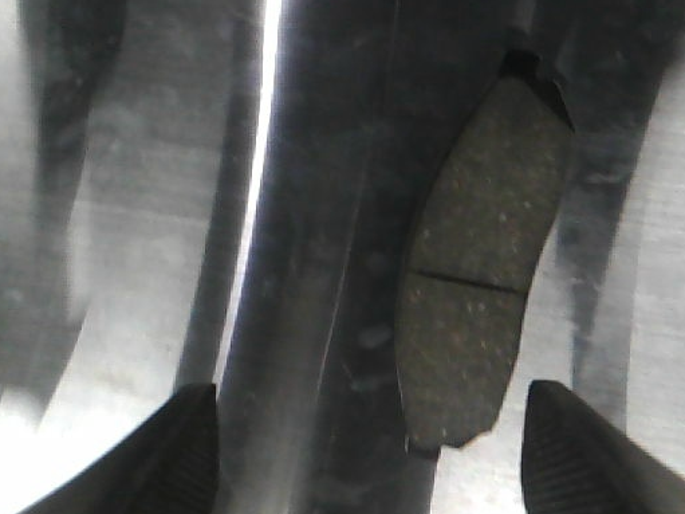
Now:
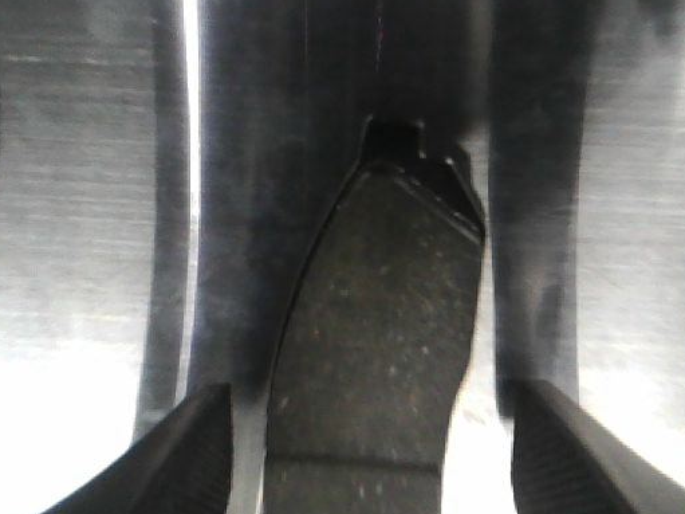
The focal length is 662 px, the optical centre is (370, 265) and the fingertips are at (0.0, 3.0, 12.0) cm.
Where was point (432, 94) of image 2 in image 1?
[549, 37]
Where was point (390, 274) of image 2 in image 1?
[511, 147]
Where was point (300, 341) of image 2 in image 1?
[444, 189]
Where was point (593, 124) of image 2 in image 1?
[675, 61]
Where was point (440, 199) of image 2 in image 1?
[549, 103]
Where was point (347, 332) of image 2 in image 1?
[476, 185]
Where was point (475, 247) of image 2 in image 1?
[569, 136]
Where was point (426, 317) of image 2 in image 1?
[531, 180]
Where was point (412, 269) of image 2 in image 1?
[526, 144]
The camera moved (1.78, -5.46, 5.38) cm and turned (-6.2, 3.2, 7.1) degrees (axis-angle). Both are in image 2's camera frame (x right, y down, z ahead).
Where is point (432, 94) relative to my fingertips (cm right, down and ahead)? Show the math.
In image 1: (549, 37)
Lens distortion: small
Without the rotation = (549, 37) rotated by (6.2, -3.2, -7.1) degrees = (482, -62)
Disparity in y = -62 − 94 = -156 px
Pixels from centre = -62 − 265 = -327 px
Depth = (focal length × move down − pixels from centre × move ahead) / disparity = (662 × (-5.46) − (-327) × 5.38) / (-156) = (-3614.52 − (-1759.26)) / (-156) = -1855.26 / (-156) = 11.9 cm
Right of the camera = (x − centre x) × depth / focal length = (432 − 370) × 11.9 / 662 = 1.1 cm
Down from the camera = (y − centre y) × depth / focal length = (94 − 265) × 11.9 / 662 = -3.1 cm
Offset = (right, down, depth) − fingertips = (1.1, -3.1, 11.9) − (0.0, 3.0, 12.0) = (1.1, -6.1, -0.1) cm
Would the fingertips close on that exact spot? no
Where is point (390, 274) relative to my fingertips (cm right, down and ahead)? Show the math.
In image 1: (511, 147)
Lens distortion: small
Without the rotation = (511, 147) rotated by (6.2, -3.2, -7.1) degrees = (456, 58)
Disparity in y = 58 − 274 = -216 px
Pixels from centre = 58 − 265 = -207 px
Depth = (focal length × move down − pixels from centre × move ahead) / disparity = (662 × (-5.46) − (-207) × 5.38) / (-216) = (-3614.52 − (-1113.66)) / (-216) = -2500.86 / (-216) = 11.6 cm
Right of the camera = (x − centre x) × depth / focal length = (390 − 370) × 11.6 / 662 = 0.4 cm
Down from the camera = (y − centre y) × depth / focal length = (274 − 265) × 11.6 / 662 = 0.2 cm
Offset = (right, down, depth) − fingertips = (0.4, 0.2, 11.6) − (0.0, 3.0, 12.0) = (0.4, -2.8, -0.4) cm
Would the fingertips close on that exact spot? no
